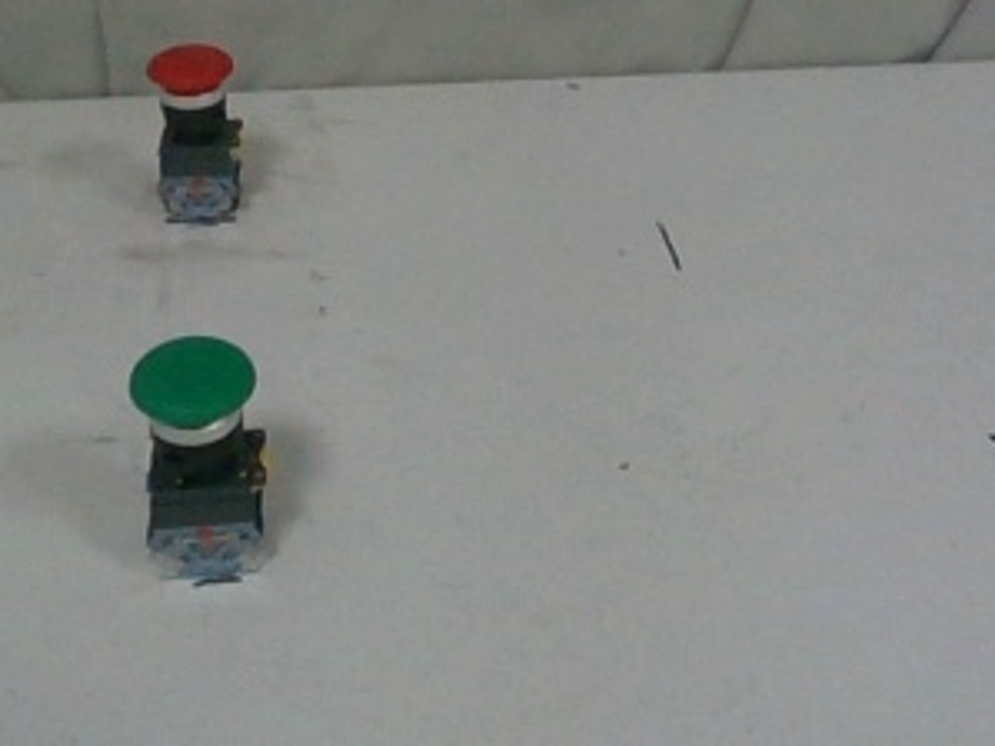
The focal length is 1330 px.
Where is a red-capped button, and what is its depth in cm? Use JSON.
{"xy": [191, 68], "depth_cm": 57.7}
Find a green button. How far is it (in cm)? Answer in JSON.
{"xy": [191, 384], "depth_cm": 39.4}
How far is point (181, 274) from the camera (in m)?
0.57
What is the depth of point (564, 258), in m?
0.57
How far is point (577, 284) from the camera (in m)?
0.56
